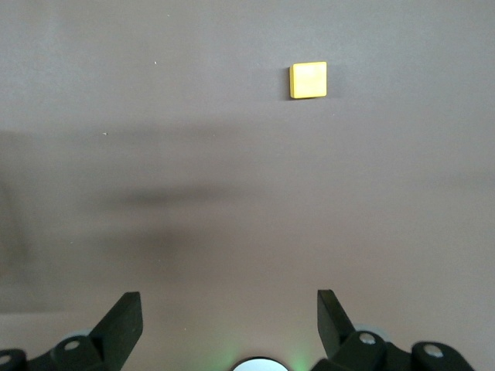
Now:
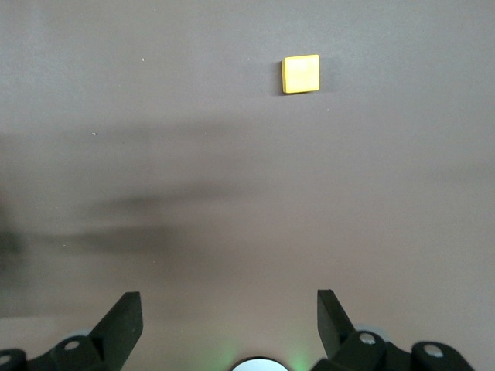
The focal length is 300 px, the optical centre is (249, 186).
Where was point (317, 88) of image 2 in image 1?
[324, 94]
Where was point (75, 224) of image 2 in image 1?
[82, 222]
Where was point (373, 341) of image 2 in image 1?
on the gripper
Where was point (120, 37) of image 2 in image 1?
[133, 40]
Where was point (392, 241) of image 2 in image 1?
[393, 245]
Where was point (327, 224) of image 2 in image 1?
[330, 227]
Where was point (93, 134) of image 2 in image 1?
[104, 133]
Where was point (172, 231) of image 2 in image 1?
[178, 231]
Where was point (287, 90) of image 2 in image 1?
[294, 95]
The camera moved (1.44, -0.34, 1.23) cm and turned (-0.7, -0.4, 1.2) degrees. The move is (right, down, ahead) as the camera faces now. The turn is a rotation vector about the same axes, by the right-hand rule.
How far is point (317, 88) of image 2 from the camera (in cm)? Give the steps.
Same point in image 1: (324, 94)
Lens distortion: small
With the camera's turn undone = (324, 94) rotated by (0.7, 0.4, -1.2) degrees = (325, 88)
Parallax in x = 325 - 317 = 8 px, too small to triangulate
Depth by eye ~ 45.5 cm
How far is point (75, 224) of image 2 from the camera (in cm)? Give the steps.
Same point in image 1: (82, 222)
Lens distortion: small
With the camera's turn undone = (82, 222) rotated by (0.7, 0.4, -1.2) degrees = (86, 222)
Parallax in x = 86 - 75 = 11 px
Pixels from centre = 86 - 249 = -163 px
Depth = (focal length * move right - pixels from centre * move ahead) / parallax = (300 * 1.44 - (-163) * 1.23) / 11 = (432 - (-200.49)) / 11 = 632.49 / 11 = 57.5 cm
